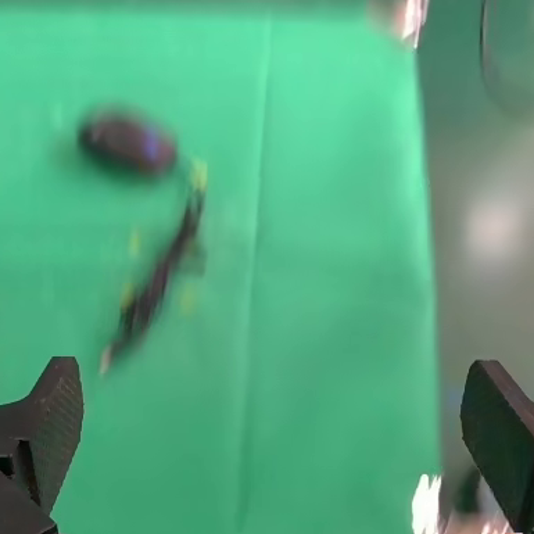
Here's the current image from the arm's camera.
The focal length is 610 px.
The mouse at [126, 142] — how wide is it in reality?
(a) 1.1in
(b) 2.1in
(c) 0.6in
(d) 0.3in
b
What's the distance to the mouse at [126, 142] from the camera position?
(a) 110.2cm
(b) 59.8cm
b
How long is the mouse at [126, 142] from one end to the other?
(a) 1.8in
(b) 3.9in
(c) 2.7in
b
